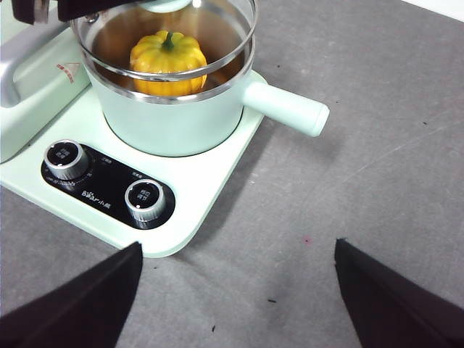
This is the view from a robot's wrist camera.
Scanning this photo from top to bottom, which do you reach first, the yellow-orange pumpkin at (167, 60) or the steamer at (173, 115)?
The yellow-orange pumpkin.
With respect to the yellow-orange pumpkin at (167, 60), does a rightward slide of the gripper in the camera image move it away from it or toward it?
Away from it.
